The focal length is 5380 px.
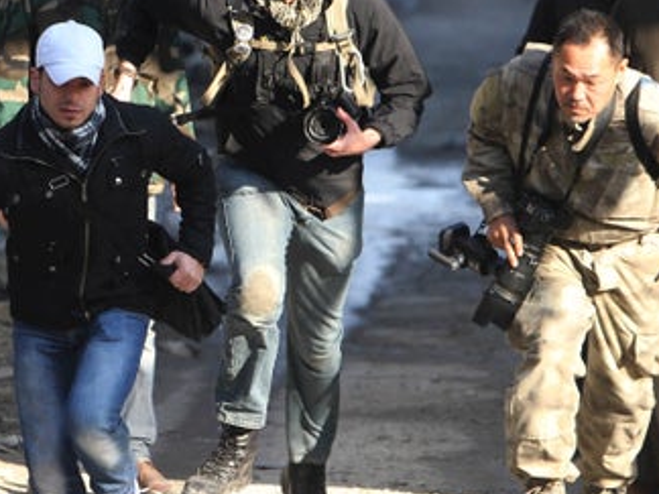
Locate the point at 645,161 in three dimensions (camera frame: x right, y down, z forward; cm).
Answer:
(91, -25, 1549)

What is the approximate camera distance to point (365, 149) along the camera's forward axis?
1543 centimetres

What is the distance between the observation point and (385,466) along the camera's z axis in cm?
1913

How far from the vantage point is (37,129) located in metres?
13.7

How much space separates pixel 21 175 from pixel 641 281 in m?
2.77

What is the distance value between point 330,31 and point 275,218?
62cm

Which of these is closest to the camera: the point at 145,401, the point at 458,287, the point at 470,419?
the point at 145,401

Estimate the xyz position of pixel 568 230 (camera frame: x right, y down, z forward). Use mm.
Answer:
(698, -48, 15747)

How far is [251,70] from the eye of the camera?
51.2 feet

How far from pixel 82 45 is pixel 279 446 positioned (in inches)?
254

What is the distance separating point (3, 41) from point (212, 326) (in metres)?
3.29

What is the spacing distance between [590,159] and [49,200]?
7.80 feet

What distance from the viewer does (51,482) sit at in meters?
14.0

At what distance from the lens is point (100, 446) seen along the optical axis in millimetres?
13876

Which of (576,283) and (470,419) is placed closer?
(576,283)

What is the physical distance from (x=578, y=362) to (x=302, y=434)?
2.74 ft

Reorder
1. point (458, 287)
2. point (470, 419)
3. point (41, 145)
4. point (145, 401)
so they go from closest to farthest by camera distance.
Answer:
1. point (41, 145)
2. point (145, 401)
3. point (470, 419)
4. point (458, 287)

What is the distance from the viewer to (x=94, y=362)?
13.8m

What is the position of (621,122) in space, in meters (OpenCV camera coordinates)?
(0.84, -0.36, 15.46)

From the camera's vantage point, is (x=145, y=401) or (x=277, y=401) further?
(x=277, y=401)

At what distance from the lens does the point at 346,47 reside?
610 inches

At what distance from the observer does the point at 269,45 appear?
15500mm

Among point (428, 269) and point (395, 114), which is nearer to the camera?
point (395, 114)
